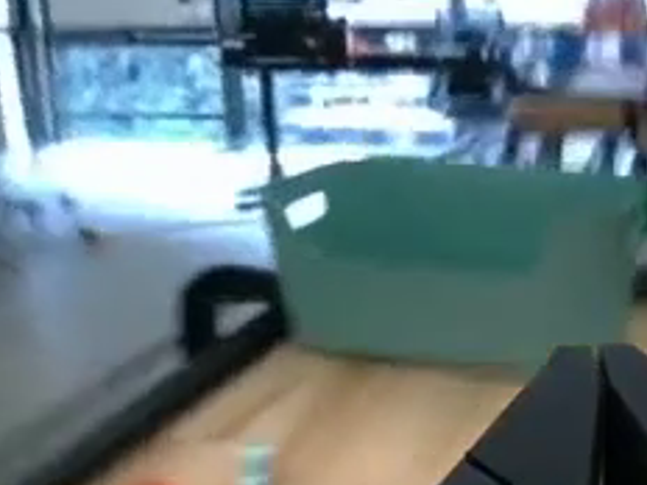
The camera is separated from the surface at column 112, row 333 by 328.2 cm.
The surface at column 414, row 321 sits 63.8 cm from the camera.
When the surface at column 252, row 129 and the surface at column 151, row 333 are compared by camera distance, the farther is the surface at column 252, row 129.
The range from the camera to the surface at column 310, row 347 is 69.0 cm.
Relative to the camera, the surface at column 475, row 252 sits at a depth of 77.5 cm.
